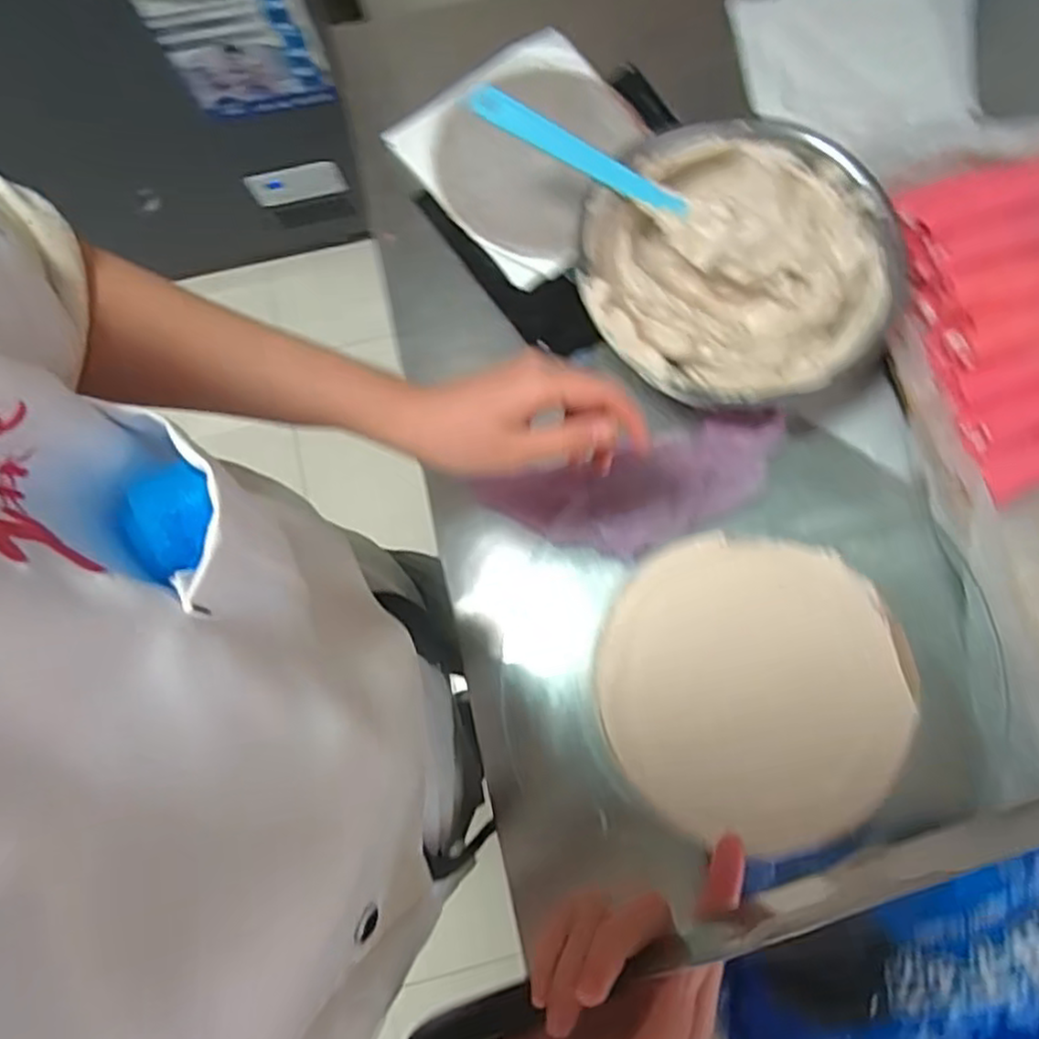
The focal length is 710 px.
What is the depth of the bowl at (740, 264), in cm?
55.4
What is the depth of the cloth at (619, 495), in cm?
54.9
